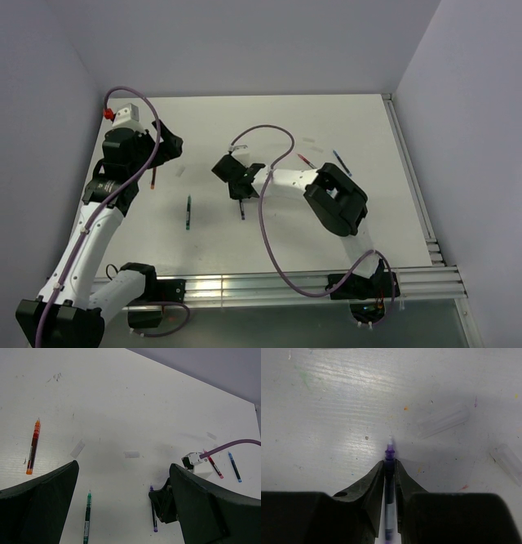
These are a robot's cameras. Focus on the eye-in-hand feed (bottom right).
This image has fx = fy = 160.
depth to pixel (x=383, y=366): 129 millimeters
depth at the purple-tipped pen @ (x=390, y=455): 145 millimeters
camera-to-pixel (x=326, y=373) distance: 134 millimeters
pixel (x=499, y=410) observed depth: 132 millimeters
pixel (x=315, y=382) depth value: 136 millimeters
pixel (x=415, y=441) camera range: 144 millimeters
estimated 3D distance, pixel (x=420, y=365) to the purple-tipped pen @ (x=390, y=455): 79 millimeters
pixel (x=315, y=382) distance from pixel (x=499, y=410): 157 millimeters
